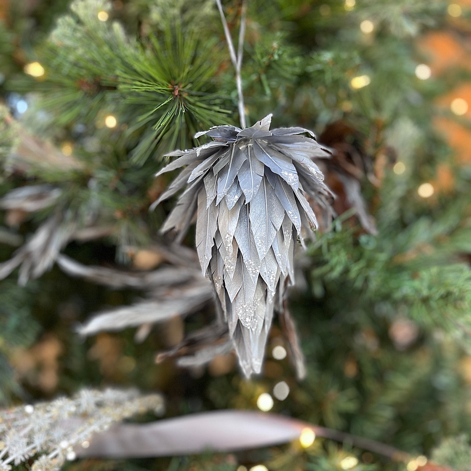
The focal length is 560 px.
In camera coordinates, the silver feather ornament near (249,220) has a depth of 314 mm.
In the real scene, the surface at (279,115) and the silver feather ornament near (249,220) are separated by 146 mm, point to point.
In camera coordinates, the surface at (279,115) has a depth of 430 mm.
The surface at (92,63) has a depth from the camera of 373 mm.
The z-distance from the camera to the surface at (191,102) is 335 mm.
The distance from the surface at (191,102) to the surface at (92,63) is 86 mm.
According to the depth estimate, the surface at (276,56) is 356 mm from the camera.
